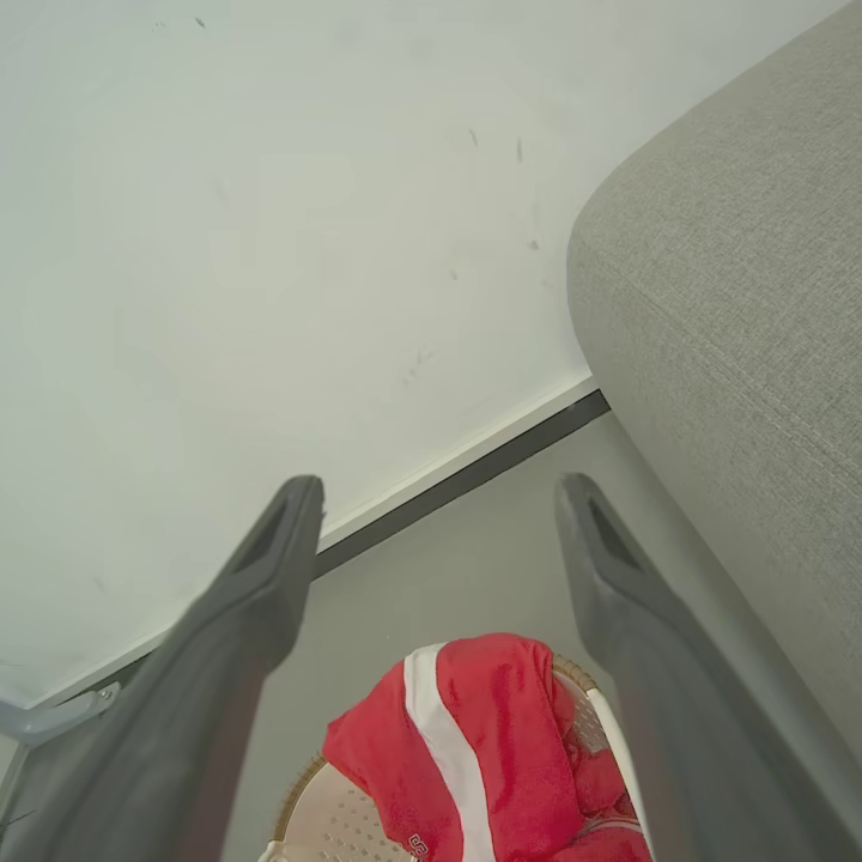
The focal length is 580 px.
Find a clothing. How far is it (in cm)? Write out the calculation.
Location: (455, 746)
Endpoints: (325, 748), (584, 748)
Span in the image = 584 - 325 = 259 px
Physical span ~ 21.5 cm
Depth = focal length * physical span / span in the image = 580 * 21.5 / 259 = 48.1 cm
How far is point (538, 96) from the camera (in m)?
0.541
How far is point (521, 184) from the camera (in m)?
0.588
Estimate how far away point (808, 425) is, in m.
0.240
